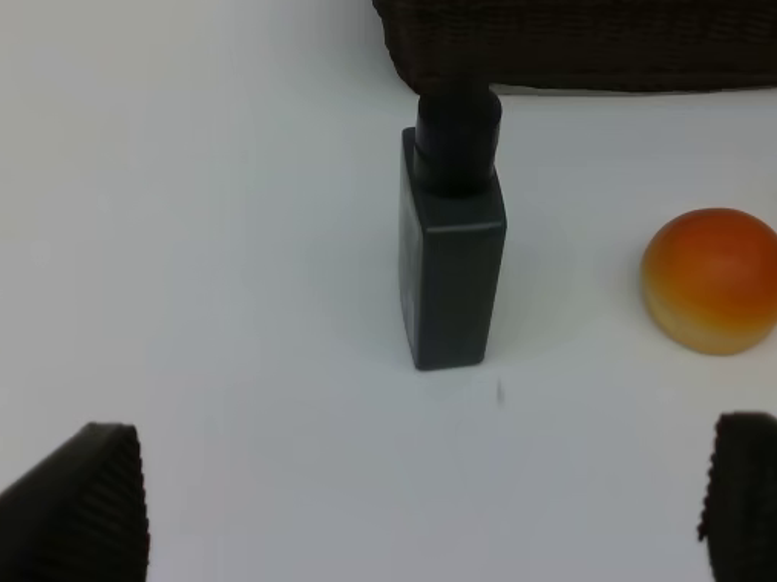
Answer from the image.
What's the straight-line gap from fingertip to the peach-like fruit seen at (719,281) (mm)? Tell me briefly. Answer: Looks like 319 millimeters.
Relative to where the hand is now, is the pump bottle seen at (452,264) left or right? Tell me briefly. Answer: Pretty sure it's right.
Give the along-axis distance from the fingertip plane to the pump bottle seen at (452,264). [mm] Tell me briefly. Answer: 221 millimeters from the fingertips.
